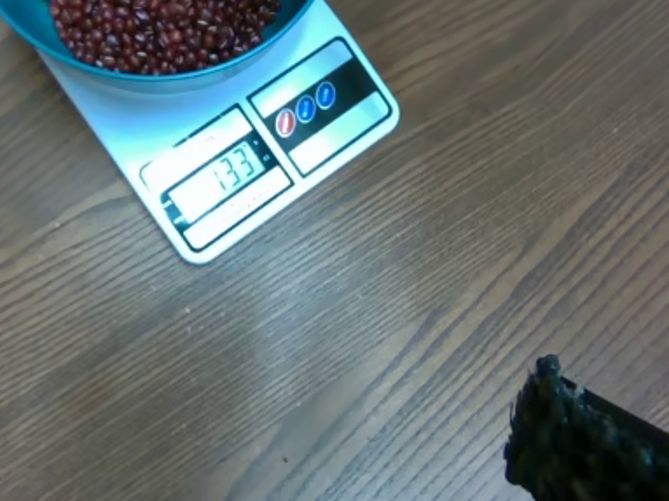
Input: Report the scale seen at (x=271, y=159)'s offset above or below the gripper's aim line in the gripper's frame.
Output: 0.049 meters down.
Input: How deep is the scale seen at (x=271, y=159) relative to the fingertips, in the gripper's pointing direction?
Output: 0.224 meters.
